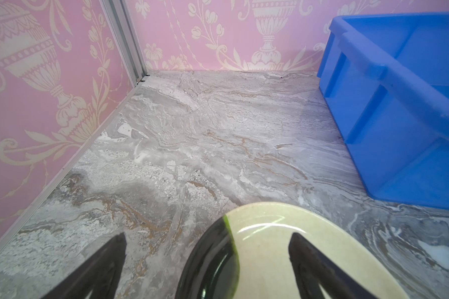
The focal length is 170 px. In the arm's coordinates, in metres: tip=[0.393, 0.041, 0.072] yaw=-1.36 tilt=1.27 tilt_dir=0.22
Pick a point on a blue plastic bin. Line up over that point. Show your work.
Blue plastic bin: pixel (383, 73)
Where the gripper would land: (210, 263)
Offset right in the image ≈ 0.152 m
Offset up in the image ≈ 0.110 m
Image right, in the arm's axes = (cos(yaw), sin(yaw)) = (cos(-1.36), sin(-1.36)) = (0.209, -0.978)
Image up, in the arm's axes = (-sin(yaw), cos(yaw)) = (0.978, 0.209)
Move = offset right * image right + offset up * image up = 0.152 * (0.209, -0.978) + 0.110 * (0.978, 0.209) = (0.139, -0.126) m
Goal = tip + move = (0.393, 0.041) + (0.139, -0.126) = (0.532, -0.085) m
Length of the move = sqrt(0.139^2 + (-0.126)^2) = 0.188 m
Lined up to begin with (within 0.02 m)? 0.188 >= 0.02, so no
